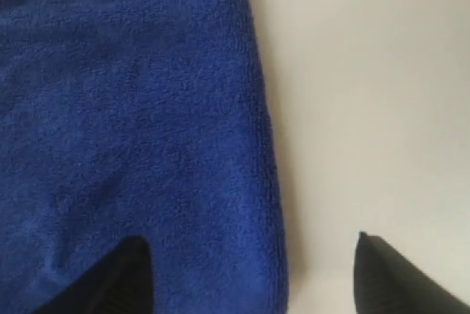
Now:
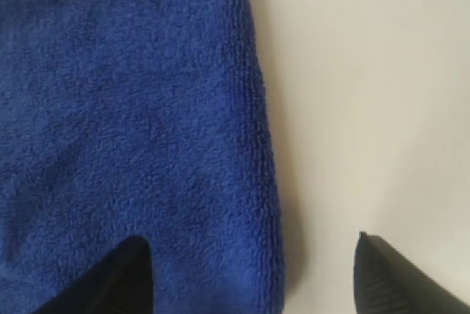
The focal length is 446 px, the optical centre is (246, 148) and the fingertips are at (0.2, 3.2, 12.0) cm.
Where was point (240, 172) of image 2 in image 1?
[252, 197]
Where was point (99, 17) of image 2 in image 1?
[141, 70]
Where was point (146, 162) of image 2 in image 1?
[176, 187]
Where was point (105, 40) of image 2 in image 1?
[145, 88]
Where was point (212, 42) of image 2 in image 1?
[231, 92]
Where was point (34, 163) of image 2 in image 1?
[84, 186]
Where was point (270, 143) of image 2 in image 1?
[276, 174]
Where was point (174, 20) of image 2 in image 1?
[201, 74]
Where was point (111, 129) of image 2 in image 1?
[148, 160]
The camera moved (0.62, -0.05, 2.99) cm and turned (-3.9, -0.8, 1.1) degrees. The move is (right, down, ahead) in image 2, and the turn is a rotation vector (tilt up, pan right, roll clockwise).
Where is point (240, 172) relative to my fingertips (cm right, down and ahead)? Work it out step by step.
Match in image 1: (252, 197)
Lens distortion: small
With the camera's turn undone = (252, 197) rotated by (3.9, 0.8, -1.1) degrees = (259, 166)
Parallax in x = 259 - 240 = 19 px
Pixels from centre = 259 - 246 = 13 px
Depth = (focal length * move right - pixels from centre * move ahead) / parallax = (446 * 0.62 - 13 * 2.99) / 19 = (276.52 - 38.87) / 19 = 237.65 / 19 = 12.5 cm
Right of the camera = (x - centre x) * depth / focal length = (240 - 246) * 12.5 / 446 = -0.2 cm
Down from the camera = (y - centre y) * depth / focal length = (172 - 148) * 12.5 / 446 = 0.7 cm
Offset = (right, down, depth) - fingertips = (-0.2, 0.7, 12.5) - (0.2, 3.2, 12.0) = (-0.4, -2.5, 0.5) cm
Between the fingers? no
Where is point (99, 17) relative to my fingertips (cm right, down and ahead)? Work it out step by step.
Match in image 1: (141, 70)
Lens distortion: small
With the camera's turn undone = (141, 70) rotated by (3.9, 0.8, -1.1) degrees = (144, 41)
Parallax in x = 144 - 99 = 45 px
Pixels from centre = 144 - 246 = -102 px
Depth = (focal length * move right - pixels from centre * move ahead) / parallax = (446 * 0.62 - (-102) * 2.99) / 45 = (276.52 - (-304.98)) / 45 = 581.5 / 45 = 12.9 cm
Right of the camera = (x - centre x) * depth / focal length = (99 - 246) * 12.9 / 446 = -4.3 cm
Down from the camera = (y - centre y) * depth / focal length = (17 - 148) * 12.9 / 446 = -3.8 cm
Offset = (right, down, depth) - fingertips = (-4.3, -3.8, 12.9) - (0.2, 3.2, 12.0) = (-4.5, -7.0, 0.9) cm
Between the fingers? no
